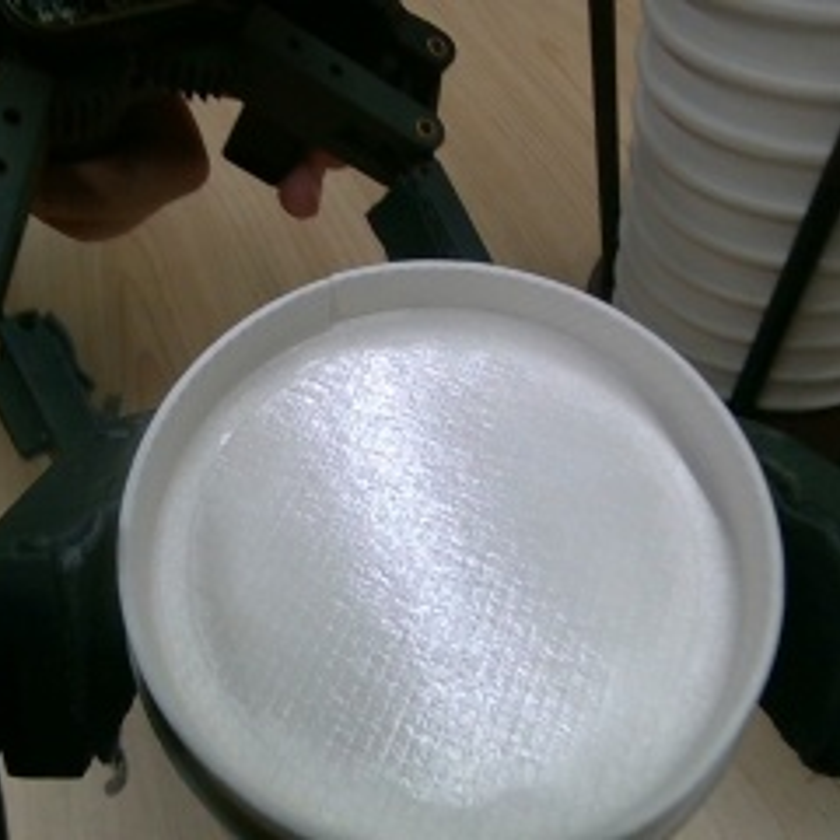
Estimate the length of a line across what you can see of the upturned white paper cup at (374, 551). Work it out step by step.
Physical span ≈ 6.6 cm
Endpoints: (120, 551), (782, 551)
Span in pixels = 782 − 120 = 662 px
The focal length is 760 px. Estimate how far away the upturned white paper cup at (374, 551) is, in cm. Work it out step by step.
Distance from the camera = focal length × physical span ÷ span in pixels = 760 × 6.6 ÷ 662 = 7.6 cm
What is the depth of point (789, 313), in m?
0.18
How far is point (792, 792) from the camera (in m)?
0.17
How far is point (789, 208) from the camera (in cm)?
16.3
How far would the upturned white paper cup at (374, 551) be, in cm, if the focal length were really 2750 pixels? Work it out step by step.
Distance from the camera = focal length × physical span ÷ span in pixels = 2750 × 6.6 ÷ 662 = 27.4 cm
